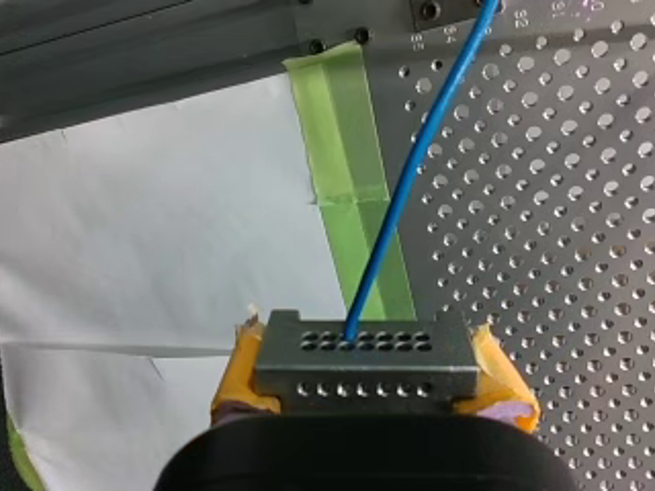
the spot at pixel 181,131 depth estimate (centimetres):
43.7
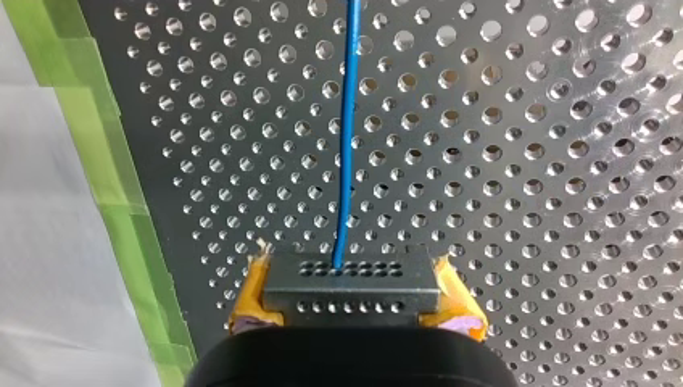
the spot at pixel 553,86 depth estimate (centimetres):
22.8
